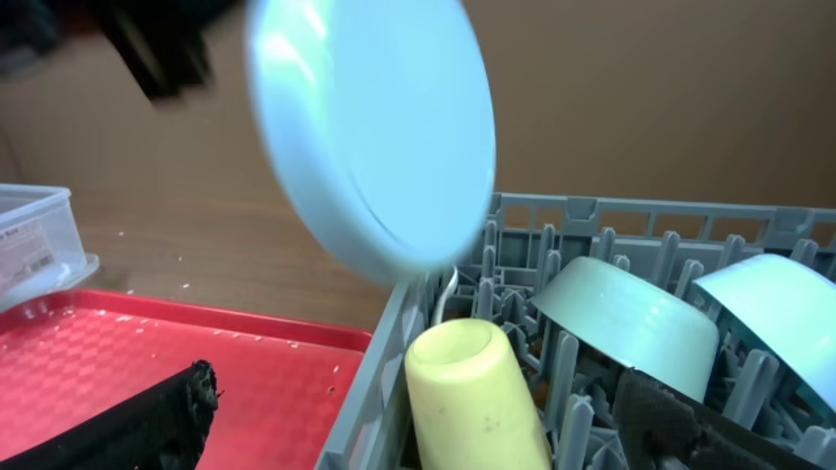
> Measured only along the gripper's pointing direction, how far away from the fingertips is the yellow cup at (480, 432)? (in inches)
about 3.0 in
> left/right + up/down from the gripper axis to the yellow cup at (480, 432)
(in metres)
0.032 m to the right / 0.103 m down
